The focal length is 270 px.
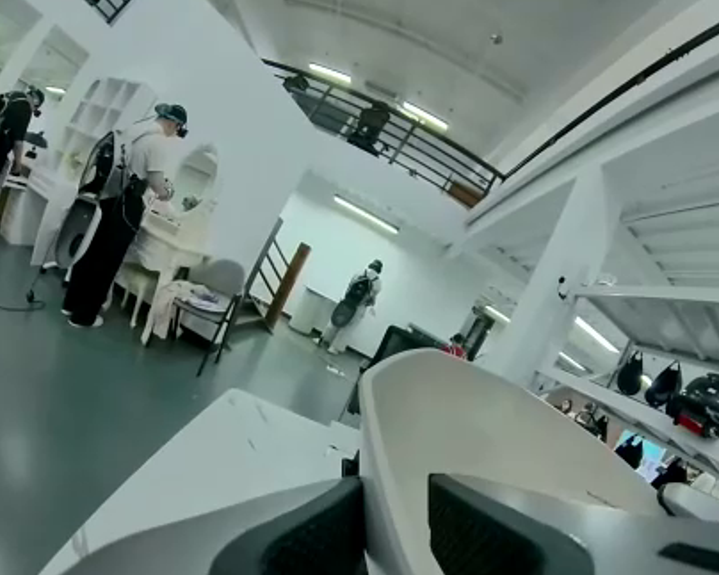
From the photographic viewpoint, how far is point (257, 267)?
7.665 feet

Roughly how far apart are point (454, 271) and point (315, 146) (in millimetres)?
3274

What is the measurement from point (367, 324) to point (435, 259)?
65.44 inches

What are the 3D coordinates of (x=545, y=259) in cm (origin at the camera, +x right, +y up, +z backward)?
(104.6, 20.6, -135.4)

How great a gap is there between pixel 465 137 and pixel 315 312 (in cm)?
589.3

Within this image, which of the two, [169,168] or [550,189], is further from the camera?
[169,168]

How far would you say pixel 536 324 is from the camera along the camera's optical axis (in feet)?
3.793

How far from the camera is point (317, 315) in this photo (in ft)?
14.148

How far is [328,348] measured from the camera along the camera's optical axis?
406.7 centimetres

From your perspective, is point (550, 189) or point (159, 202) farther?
point (159, 202)

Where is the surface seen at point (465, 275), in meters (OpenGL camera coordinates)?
(1.911, 0.275, -4.729)

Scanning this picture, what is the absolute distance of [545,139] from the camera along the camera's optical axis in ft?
11.093

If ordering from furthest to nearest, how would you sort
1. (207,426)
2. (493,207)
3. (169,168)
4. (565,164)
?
(493,207)
(169,168)
(565,164)
(207,426)

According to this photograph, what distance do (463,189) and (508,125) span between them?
3.153m

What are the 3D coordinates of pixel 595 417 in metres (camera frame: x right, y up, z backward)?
(1.326, -0.668, -1.053)

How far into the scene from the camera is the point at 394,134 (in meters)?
4.108

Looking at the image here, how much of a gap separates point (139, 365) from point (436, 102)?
24.276 feet

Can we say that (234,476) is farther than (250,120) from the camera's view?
No

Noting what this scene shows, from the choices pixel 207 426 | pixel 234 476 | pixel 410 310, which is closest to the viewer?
pixel 234 476

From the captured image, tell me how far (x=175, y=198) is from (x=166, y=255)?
701mm

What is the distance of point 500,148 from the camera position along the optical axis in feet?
18.849

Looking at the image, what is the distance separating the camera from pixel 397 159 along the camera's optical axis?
4.058 m

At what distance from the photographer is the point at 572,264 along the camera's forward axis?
3.774ft
